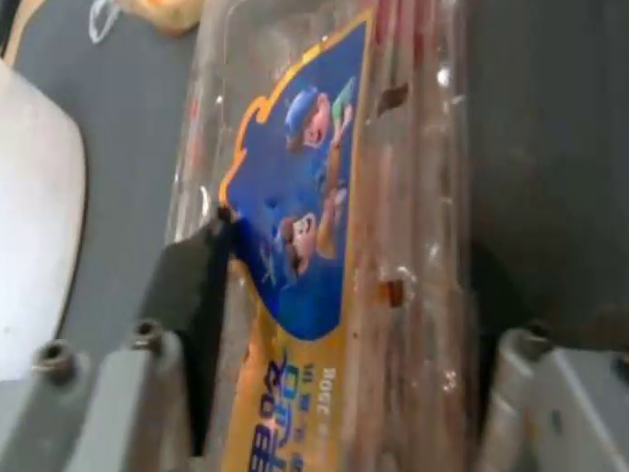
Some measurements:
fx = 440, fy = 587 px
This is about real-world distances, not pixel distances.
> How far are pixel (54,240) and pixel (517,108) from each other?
The distance is about 24.4 cm.
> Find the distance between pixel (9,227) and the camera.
About 22.7 cm.
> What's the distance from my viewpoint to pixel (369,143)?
Depth: 11.7 cm.
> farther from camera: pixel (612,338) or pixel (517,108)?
Farther: pixel (517,108)
